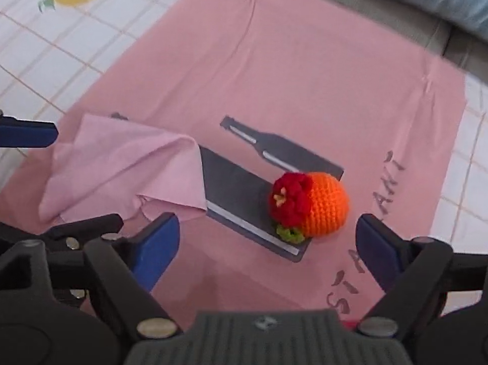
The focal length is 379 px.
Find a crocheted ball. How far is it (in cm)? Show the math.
Location: (310, 205)
Endpoints: (269, 206), (349, 204)
Size in the image = √((349 - 269)² + (206 - 204)²) = 80 px
True size ≈ 5.0 cm
Depth = focal length × true size / size in the image = 379 × 5.0 / 80 = 23.7 cm
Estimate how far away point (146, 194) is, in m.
0.242
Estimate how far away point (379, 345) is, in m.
0.050
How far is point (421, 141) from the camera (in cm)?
30.5
